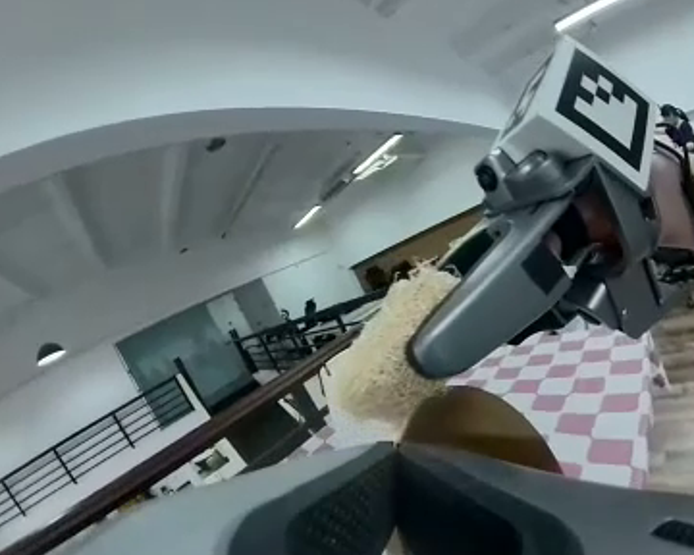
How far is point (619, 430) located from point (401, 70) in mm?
2854

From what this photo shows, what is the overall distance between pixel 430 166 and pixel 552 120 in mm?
6053

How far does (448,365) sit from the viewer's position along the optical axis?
0.368ft

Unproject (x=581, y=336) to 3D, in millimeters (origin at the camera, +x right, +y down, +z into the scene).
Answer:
(750, 183, 744)

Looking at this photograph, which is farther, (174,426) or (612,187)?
(174,426)

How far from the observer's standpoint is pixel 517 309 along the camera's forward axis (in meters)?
0.110

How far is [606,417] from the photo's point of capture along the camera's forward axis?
1.400 feet

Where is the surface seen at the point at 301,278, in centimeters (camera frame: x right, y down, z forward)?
(-108.8, 1.7, 701.5)

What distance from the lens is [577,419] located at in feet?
1.554

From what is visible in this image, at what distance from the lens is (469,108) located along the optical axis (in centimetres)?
286.9

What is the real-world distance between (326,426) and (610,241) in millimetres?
1142

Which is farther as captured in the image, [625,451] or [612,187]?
[625,451]

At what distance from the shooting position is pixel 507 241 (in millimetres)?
120

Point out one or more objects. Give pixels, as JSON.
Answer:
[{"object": "thin brown wall", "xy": [480, 428]}]

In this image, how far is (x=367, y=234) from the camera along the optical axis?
680.2 centimetres

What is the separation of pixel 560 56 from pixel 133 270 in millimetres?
7077

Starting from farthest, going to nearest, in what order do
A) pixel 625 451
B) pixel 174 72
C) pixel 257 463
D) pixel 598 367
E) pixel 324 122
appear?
pixel 324 122 > pixel 174 72 > pixel 257 463 > pixel 598 367 > pixel 625 451

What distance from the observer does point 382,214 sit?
6.455m
